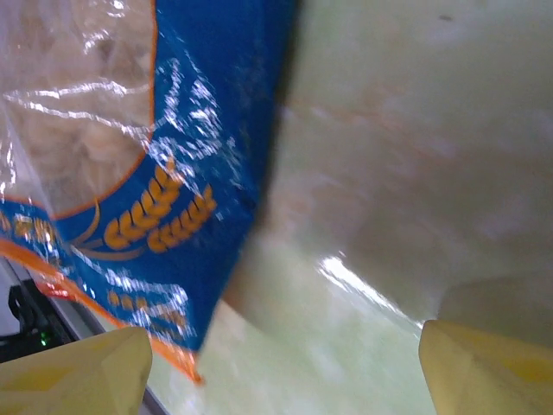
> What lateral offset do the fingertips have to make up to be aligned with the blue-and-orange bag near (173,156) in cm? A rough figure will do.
left by 4
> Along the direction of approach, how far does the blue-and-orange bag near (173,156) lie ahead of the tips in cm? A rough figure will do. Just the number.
5
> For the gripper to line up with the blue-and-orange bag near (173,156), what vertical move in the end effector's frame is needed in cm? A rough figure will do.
up by 4
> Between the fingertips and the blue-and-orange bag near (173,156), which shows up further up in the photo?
the blue-and-orange bag near (173,156)
